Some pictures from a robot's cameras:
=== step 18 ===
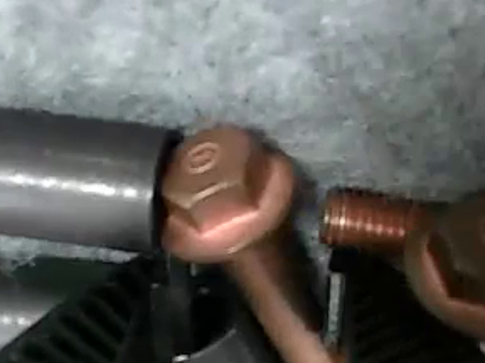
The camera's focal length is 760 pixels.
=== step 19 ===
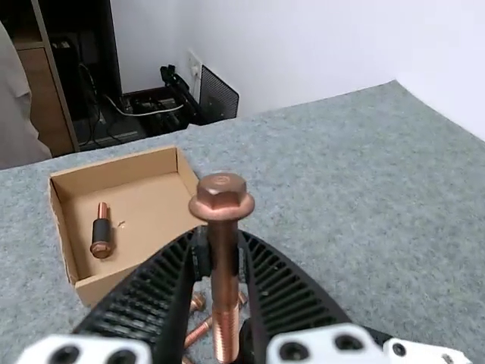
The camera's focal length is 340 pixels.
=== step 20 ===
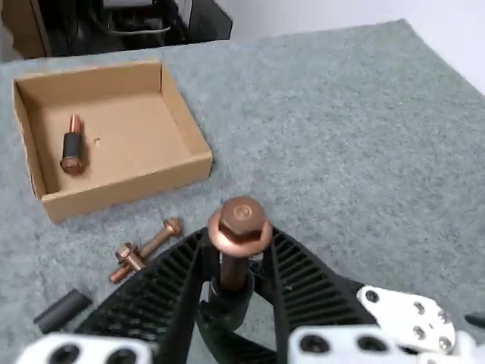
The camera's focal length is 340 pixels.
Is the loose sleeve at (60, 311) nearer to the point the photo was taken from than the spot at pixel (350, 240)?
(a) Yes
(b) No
(a)
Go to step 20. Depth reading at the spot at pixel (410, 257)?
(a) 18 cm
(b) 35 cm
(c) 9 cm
(b)
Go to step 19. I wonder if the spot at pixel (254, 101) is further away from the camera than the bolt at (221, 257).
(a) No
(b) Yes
(b)
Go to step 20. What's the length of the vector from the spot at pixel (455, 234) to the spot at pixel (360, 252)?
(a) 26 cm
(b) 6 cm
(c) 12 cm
(c)
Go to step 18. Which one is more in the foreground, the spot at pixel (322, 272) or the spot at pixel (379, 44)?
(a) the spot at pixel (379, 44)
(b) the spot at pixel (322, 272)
(a)
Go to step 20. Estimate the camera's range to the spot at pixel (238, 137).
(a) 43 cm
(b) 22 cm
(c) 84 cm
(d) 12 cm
(a)
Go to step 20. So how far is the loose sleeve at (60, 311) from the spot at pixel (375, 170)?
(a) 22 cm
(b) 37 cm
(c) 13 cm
(b)
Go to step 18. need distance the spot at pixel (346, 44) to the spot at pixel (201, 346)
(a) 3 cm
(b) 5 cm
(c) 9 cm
(b)
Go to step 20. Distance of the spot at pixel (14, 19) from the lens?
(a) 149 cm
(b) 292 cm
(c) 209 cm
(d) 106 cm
(d)
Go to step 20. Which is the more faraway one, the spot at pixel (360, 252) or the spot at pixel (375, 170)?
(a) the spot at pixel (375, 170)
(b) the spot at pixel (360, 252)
(a)
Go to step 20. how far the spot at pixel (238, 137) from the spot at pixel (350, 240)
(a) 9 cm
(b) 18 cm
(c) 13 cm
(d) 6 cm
(b)
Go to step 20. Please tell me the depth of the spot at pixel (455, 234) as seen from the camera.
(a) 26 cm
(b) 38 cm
(b)
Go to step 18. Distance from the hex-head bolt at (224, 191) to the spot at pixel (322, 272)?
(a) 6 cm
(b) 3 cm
(b)
